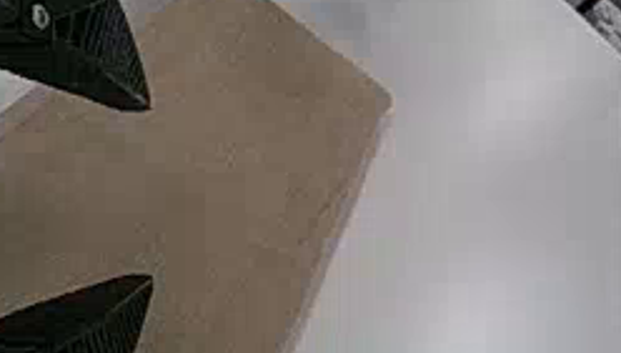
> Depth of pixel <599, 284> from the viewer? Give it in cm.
47.6 cm
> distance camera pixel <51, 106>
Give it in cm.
29.8 cm
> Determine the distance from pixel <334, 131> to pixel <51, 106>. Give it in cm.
18.8 cm
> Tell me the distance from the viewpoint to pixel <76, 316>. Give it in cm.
16.3 cm
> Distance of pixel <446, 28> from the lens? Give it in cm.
58.0 cm
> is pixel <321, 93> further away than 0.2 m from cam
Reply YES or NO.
YES
